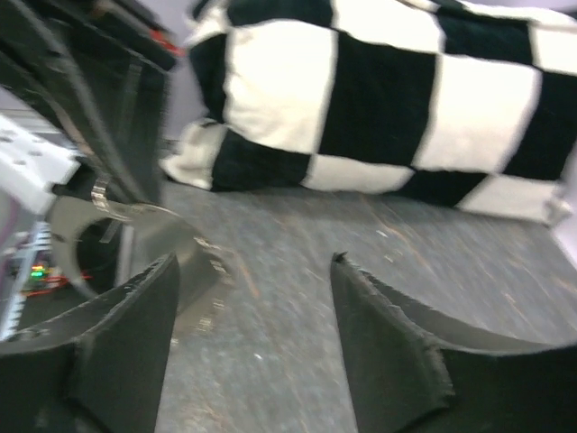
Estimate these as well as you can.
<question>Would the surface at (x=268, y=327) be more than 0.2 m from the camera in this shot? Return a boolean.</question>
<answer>true</answer>
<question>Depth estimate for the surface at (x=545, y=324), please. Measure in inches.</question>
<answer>Somewhere near 22.9 in.</answer>
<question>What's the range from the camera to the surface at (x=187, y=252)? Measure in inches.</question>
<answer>Estimated at 8.0 in.</answer>
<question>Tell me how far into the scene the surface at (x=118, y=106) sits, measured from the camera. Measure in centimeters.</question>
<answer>That's 19.2 cm.</answer>
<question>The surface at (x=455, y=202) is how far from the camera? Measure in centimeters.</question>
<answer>It's 67.5 cm away.</answer>
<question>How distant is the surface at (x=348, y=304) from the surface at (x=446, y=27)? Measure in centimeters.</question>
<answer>About 52.4 cm apart.</answer>
